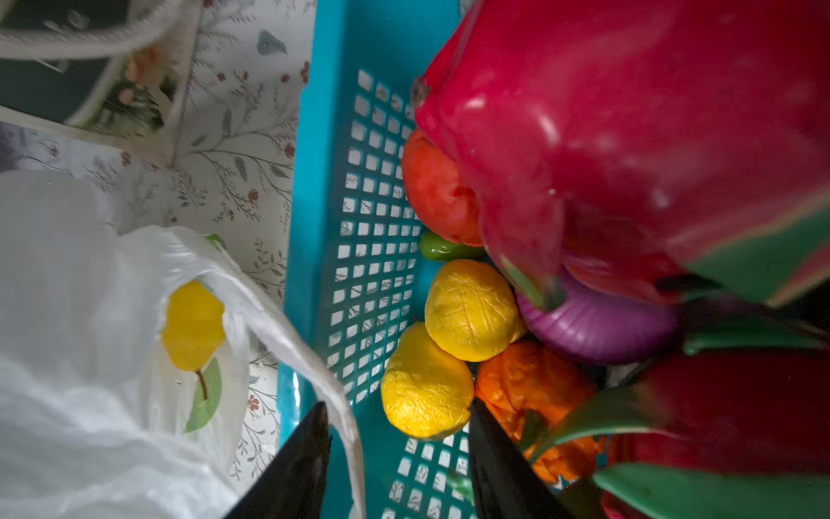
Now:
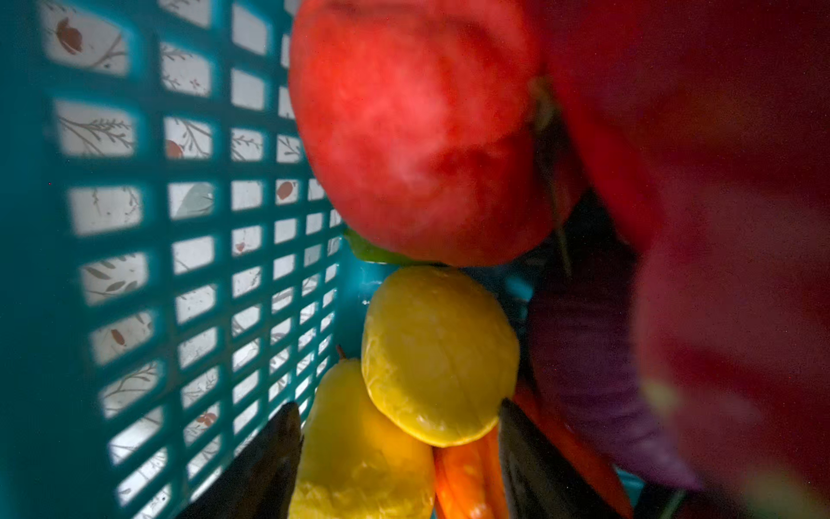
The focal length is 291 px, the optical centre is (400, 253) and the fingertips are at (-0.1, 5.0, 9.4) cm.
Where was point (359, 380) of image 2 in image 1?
[424, 330]
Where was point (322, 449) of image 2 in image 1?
[405, 356]
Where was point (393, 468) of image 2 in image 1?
[445, 367]
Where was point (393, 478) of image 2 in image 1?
[446, 371]
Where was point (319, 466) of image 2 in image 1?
[403, 363]
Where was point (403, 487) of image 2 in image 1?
[451, 377]
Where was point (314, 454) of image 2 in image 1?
[400, 359]
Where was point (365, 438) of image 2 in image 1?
[430, 353]
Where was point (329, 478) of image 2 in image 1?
[409, 368]
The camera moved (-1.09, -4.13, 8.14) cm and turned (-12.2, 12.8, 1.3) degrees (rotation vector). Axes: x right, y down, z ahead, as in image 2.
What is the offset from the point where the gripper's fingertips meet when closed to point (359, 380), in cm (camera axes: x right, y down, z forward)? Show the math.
Match in image 1: (424, 330)
Lens distortion: small
Corrected for the turn = (424, 330) rotated by (12.2, -12.8, -1.3) degrees = (360, 267)
Shift in y = 267 - 380 = -113 px
Pixels from centre = 267 - 253 = 14 px
Depth = (focal length × move down - pixels from centre × move ahead) / shift = (291 × (-4.13) - 14 × 8.14) / (-113) = (-1201.83 - 113.96) / (-113) = -1315.79 / (-113) = 11.6 cm
Right of the camera ≈ -1.6 cm
Down from the camera ≈ 4.7 cm
Offset = (right, down, depth) - fingertips = (-1.6, 4.7, 11.6) - (-0.1, 5.0, 9.4) = (-1.5, -0.3, 2.2) cm
Between the fingers? no
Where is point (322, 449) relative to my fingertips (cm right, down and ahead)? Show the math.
Match in image 1: (405, 356)
Lens distortion: small
Corrected for the turn = (405, 356) rotated by (12.2, -12.8, -1.3) degrees = (342, 292)
Shift in y = 292 - 449 = -157 px
Pixels from centre = 292 - 253 = 39 px
Depth = (focal length × move down - pixels from centre × move ahead) / shift = (291 × (-4.13) - 39 × 8.14) / (-157) = (-1201.83 - 317.46) / (-157) = -1519.29 / (-157) = 9.7 cm
Right of the camera ≈ -2.6 cm
Down from the camera ≈ 6.1 cm
Offset = (right, down, depth) - fingertips = (-2.6, 6.1, 9.7) - (-0.1, 5.0, 9.4) = (-2.5, 1.1, 0.3) cm
Between the fingers? maybe
